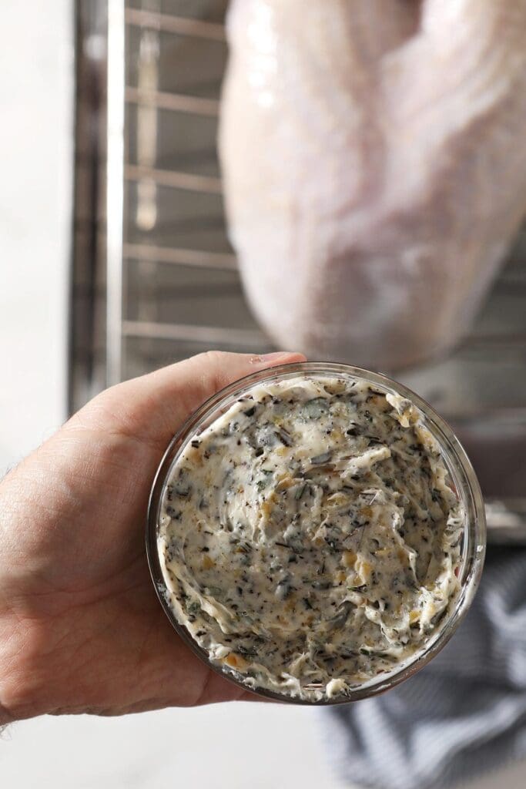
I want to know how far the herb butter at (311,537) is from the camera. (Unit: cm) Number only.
38
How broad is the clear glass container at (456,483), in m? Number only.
0.10
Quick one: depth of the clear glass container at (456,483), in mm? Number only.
384
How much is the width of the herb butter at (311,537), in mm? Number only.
97
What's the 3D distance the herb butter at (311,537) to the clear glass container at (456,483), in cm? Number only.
5
